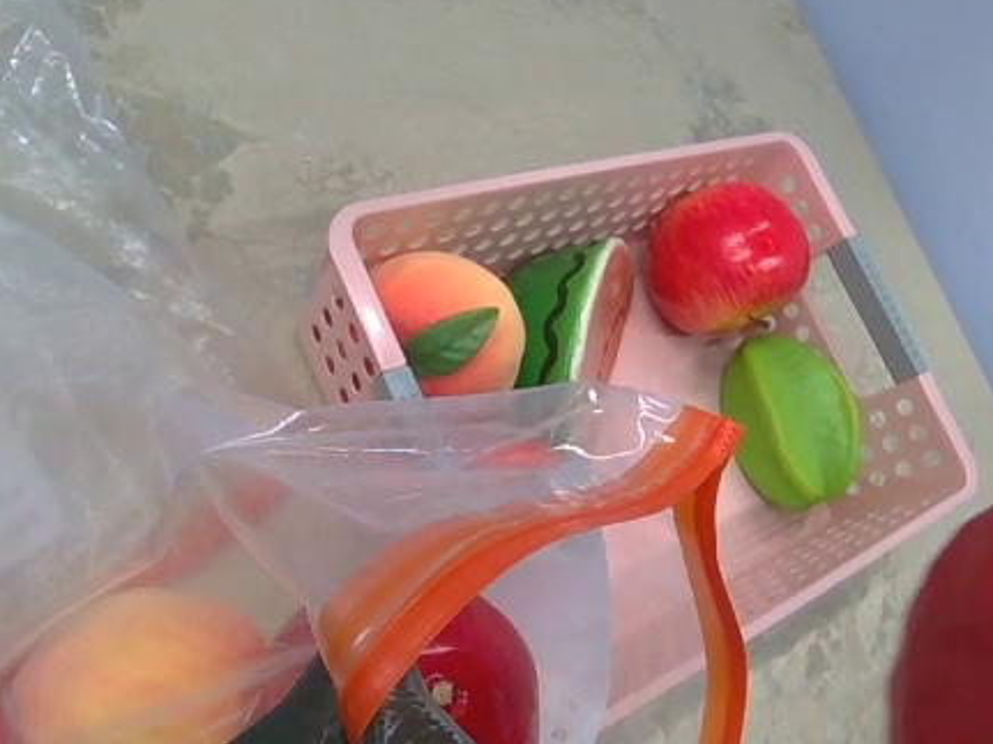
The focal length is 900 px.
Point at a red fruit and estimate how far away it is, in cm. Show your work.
Pixel: (726, 256)
Opposite edges: (645, 270), (809, 243)
Size in pixels = √((809 − 645)² + (270 − 243)²) = 166 px
Physical size ≈ 8.1 cm
Distance from the camera = focal length × physical size / size in pixels = 900 × 8.1 / 166 = 43.9 cm
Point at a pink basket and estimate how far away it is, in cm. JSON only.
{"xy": [911, 395], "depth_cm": 45.8}
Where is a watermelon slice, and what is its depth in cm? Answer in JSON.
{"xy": [577, 314], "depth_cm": 38.8}
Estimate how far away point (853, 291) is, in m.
0.464
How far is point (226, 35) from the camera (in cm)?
43.4
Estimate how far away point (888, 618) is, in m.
0.509
